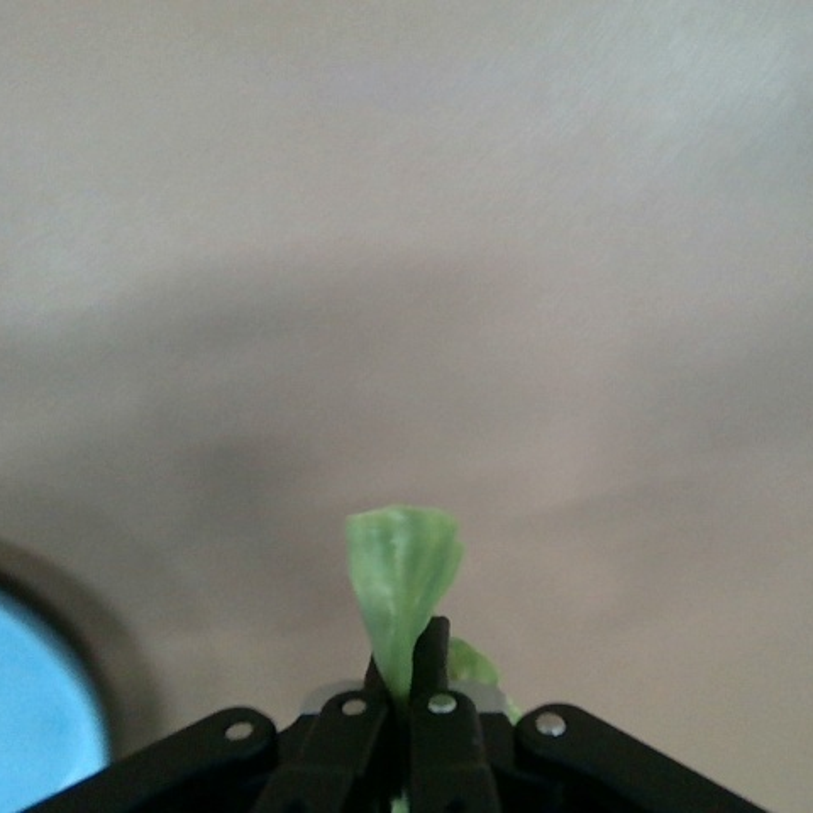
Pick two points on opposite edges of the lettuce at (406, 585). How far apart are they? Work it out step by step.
Physical span ≈ 3.8 cm
Opposite edges: (401, 504), (413, 673)
Apparent span = sqrt((413 - 401)^2 + (673 - 504)^2) = 169 px
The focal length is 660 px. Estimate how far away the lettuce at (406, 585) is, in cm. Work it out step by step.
Distance = focal length * physical span / apparent span = 660 * 3.8 / 169 = 14.8 cm
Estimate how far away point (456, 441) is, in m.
0.28
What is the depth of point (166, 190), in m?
0.25
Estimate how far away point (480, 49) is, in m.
0.23
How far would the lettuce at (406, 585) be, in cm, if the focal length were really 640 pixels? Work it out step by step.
Distance = focal length * physical span / apparent span = 640 * 3.8 / 169 = 14.4 cm
